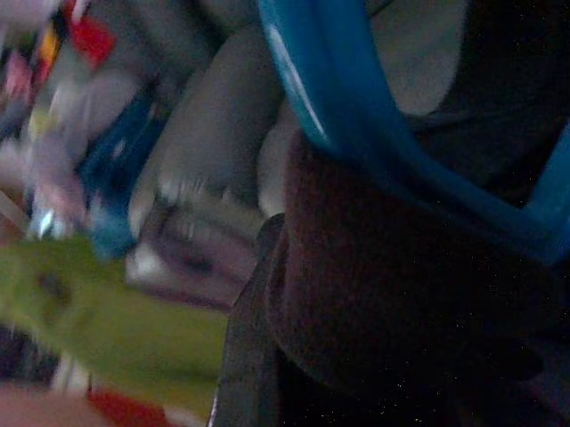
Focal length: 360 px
Query: does the spot at (80, 100) sit further than 54 inches away from the lens
Result: no
Query: Which is closer to the camera if you compare the spot at (37, 277) and the spot at (550, 180)?
Result: the spot at (550, 180)
Query: Along the viewing direction, how far away is the spot at (53, 176)? Roughly is fine. Spell it out.
Result: thirty-six inches
Query: Guess how far the spot at (102, 178) is from the lens. Roughly is fine. Spell it out.
Result: thirty-eight inches
Query: The spot at (169, 137) is how far from the camera? Roughly is fine. Spell it out.
Result: thirty-five inches
Query: What's the distance to the spot at (96, 146) from the camera position? Roughly is fine. Spell it out.
Result: forty inches
